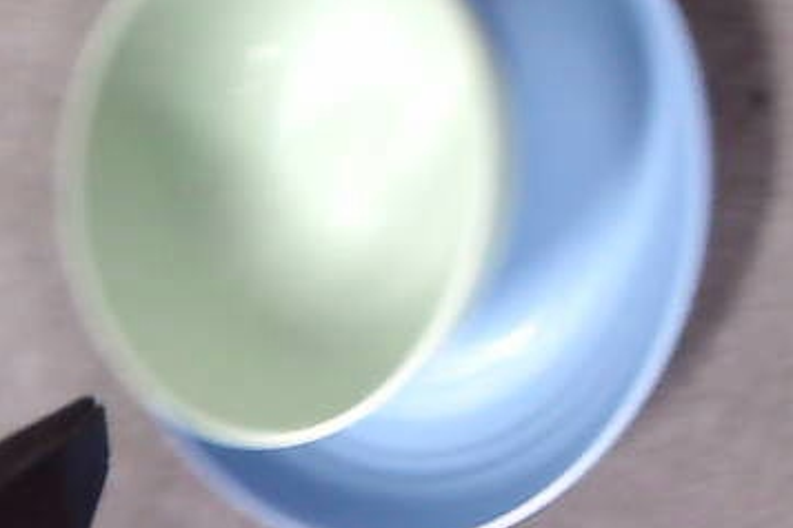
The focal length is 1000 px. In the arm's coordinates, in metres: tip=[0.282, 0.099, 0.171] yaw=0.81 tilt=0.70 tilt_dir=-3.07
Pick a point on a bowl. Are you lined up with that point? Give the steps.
Bowl: at (283, 169)
Spot straight below the gripper: (790, 352)
Offset right in the image ~ -0.149 m
Offset up in the image ~ 0.050 m
Image right, in the arm's axes = (cos(yaw), sin(yaw)) = (cos(0.81), sin(0.81)) = (0.689, 0.724)
Image up, in the arm's axes = (-sin(yaw), cos(yaw)) = (-0.724, 0.689)
Move = offset right * image right + offset up * image up = -0.149 * (0.689, 0.724) + 0.050 * (-0.724, 0.689) = (-0.139, -0.073) m
Target = tip + move = (0.282, 0.099) + (-0.139, -0.073) = (0.143, 0.026) m
Distance to move = sqrt((-0.139)**2 + (-0.073)**2) = 0.157 m
Lined up (within 0.02 m)? 0.157 >= 0.02, so no
